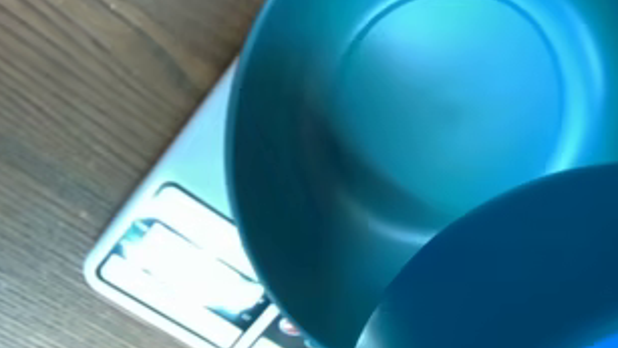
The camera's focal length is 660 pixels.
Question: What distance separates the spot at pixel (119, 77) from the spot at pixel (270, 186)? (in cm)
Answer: 9.8 cm

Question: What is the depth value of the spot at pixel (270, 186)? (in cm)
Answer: 21.0 cm

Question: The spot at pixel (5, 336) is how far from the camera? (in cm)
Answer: 29.8 cm

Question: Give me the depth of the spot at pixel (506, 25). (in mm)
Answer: 239 mm

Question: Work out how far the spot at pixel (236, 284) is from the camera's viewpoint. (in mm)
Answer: 281 mm

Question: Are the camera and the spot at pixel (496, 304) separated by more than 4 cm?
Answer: yes

